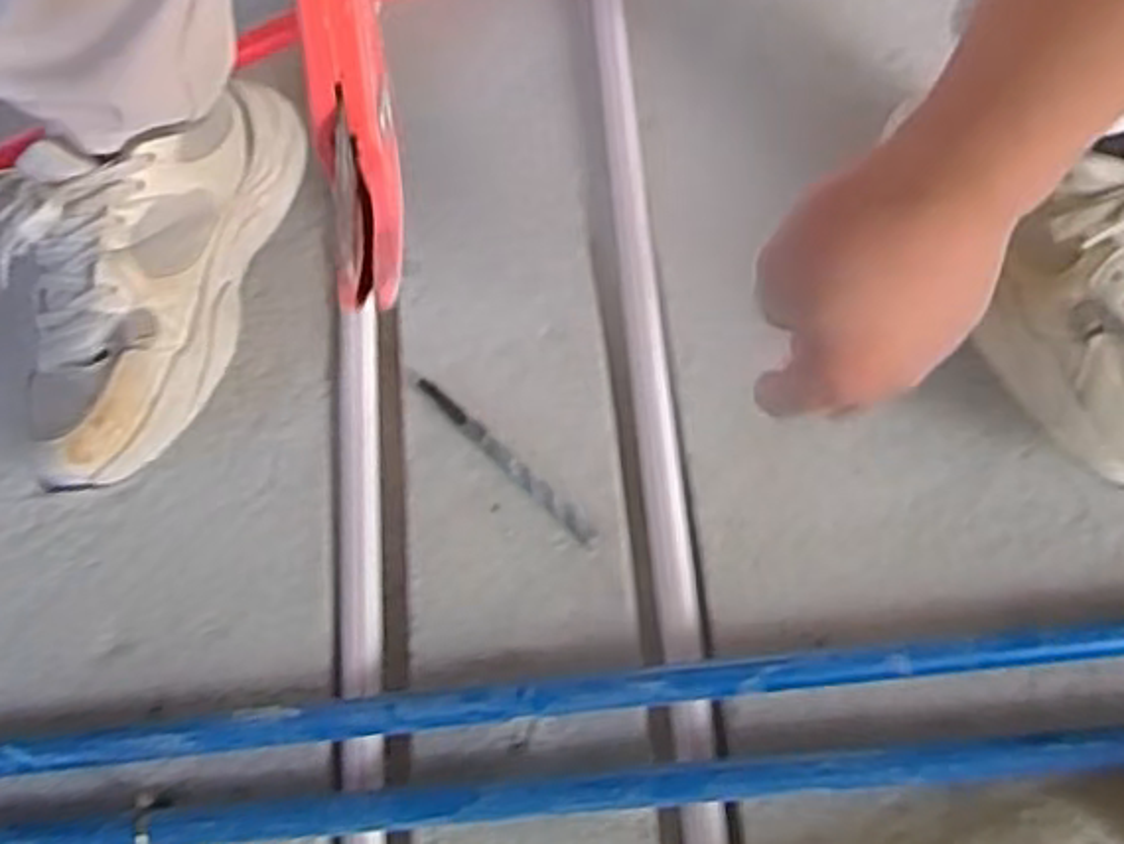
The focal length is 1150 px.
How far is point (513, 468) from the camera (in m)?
0.649
